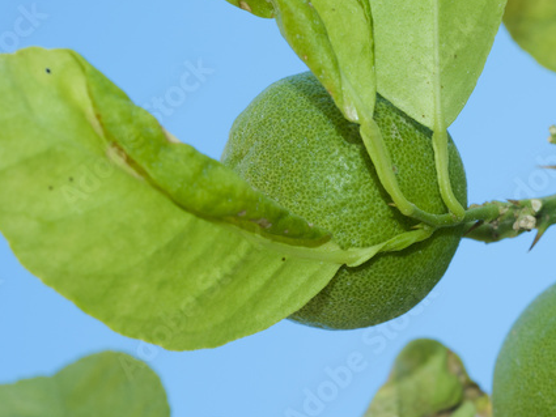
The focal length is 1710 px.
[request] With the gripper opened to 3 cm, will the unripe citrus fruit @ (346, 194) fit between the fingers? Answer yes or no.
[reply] no
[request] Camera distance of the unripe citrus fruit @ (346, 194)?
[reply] 32.7 cm
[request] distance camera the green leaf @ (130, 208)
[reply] 30.0 cm
